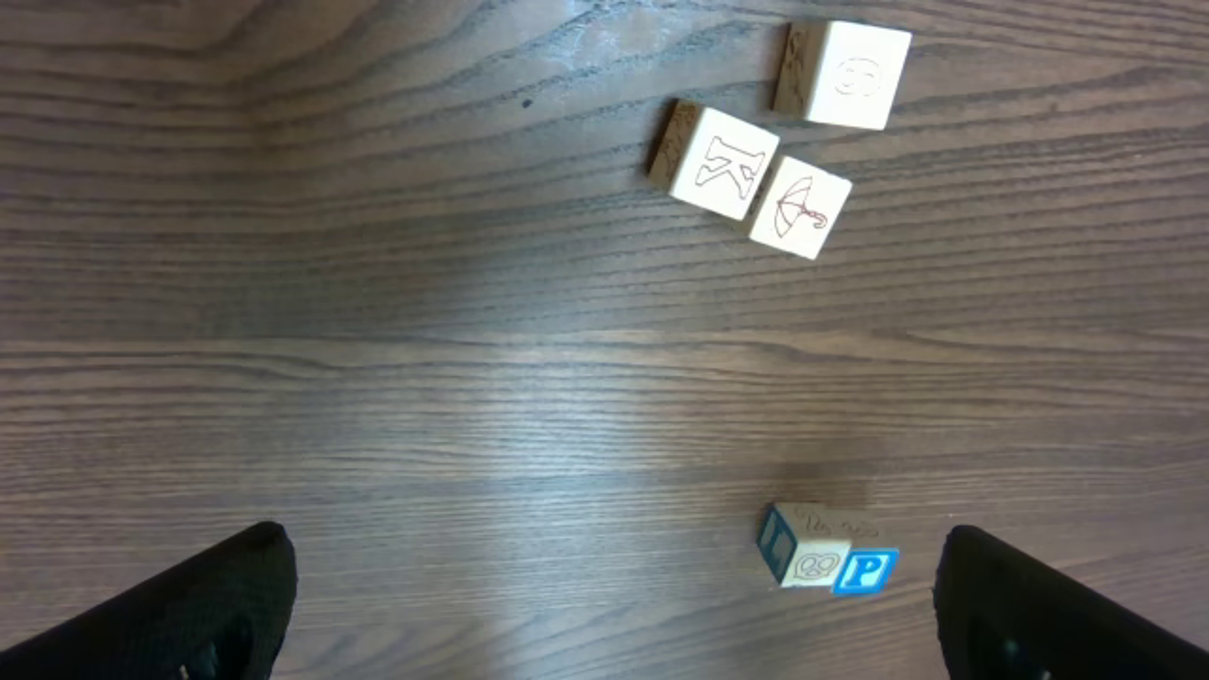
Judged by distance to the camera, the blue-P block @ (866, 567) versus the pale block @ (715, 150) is farther.
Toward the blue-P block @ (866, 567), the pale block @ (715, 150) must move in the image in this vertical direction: down.
